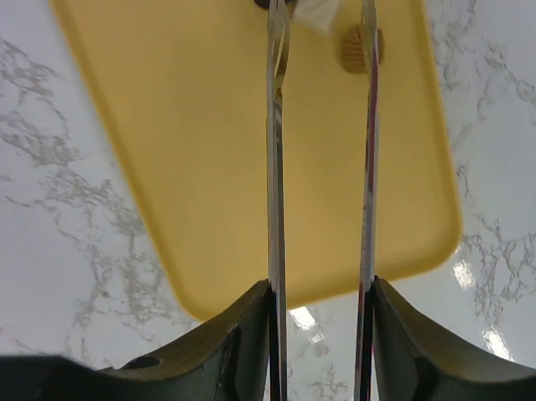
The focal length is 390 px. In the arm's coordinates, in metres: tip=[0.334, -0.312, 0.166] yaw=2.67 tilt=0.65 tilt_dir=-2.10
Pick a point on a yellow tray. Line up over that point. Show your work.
Yellow tray: pixel (173, 69)
Spot straight below the gripper: (313, 219)
Error right in the picture ~ -0.091 m
Error up in the picture ~ 0.104 m
Picture right, in the arm's axes = (cos(yaw), sin(yaw)) = (cos(2.67), sin(2.67)) = (-0.891, 0.454)
Picture up, in the arm's axes = (-sin(yaw), cos(yaw)) = (-0.454, -0.891)
Move = error right * picture right + error up * picture up = -0.091 * (-0.891, 0.454) + 0.104 * (-0.454, -0.891) = (0.034, -0.134) m
New position = tip + move = (0.334, -0.312) + (0.034, -0.134) = (0.368, -0.446) m
Length of the move = sqrt(0.034**2 + (-0.134)**2) = 0.138 m
Lined up before the move (within 0.02 m)? 0.138 >= 0.02, so no
